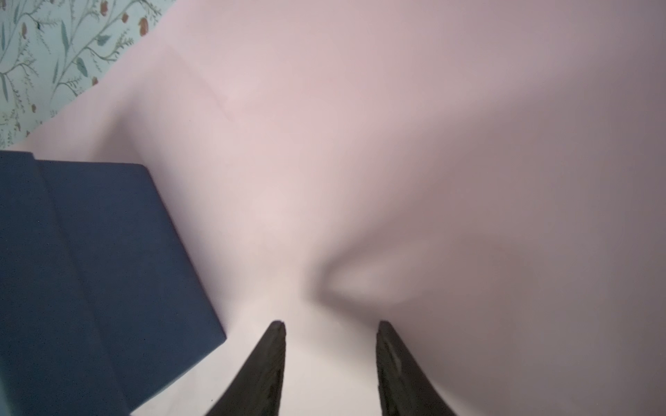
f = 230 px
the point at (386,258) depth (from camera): 9 cm
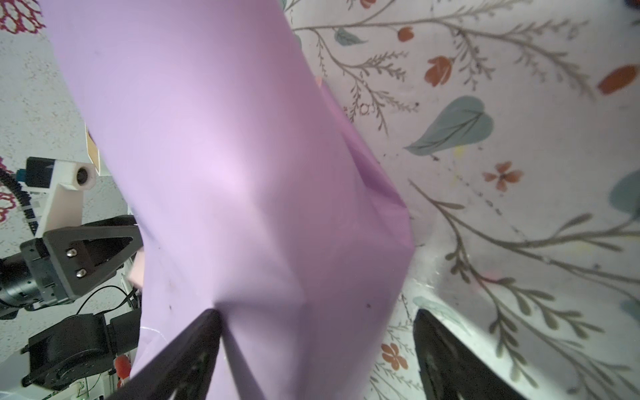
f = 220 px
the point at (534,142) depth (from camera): 8 cm
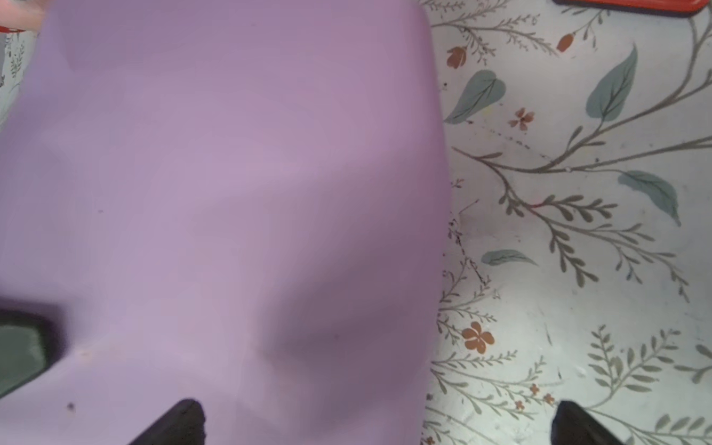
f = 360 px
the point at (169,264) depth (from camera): 12 cm
